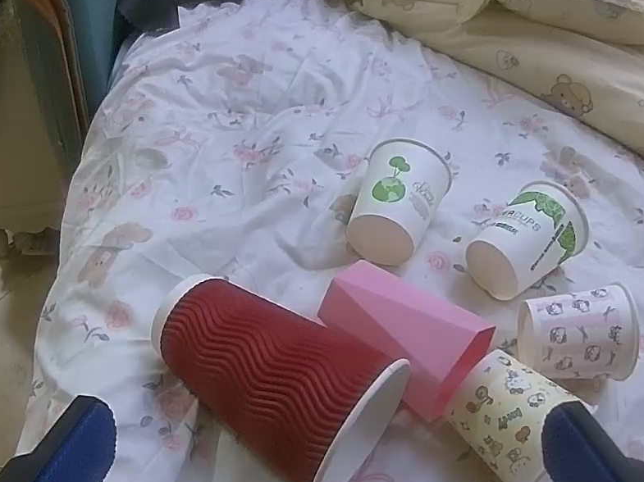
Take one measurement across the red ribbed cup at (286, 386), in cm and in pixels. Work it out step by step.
Actual span ≈ 14.5 cm
Endpoints: (160, 309), (377, 441)
Span in the image = √((377 - 160)² + (441 - 309)²) = 254 px
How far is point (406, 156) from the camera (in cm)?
37.7
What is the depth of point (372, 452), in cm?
28.0
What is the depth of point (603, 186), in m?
0.47
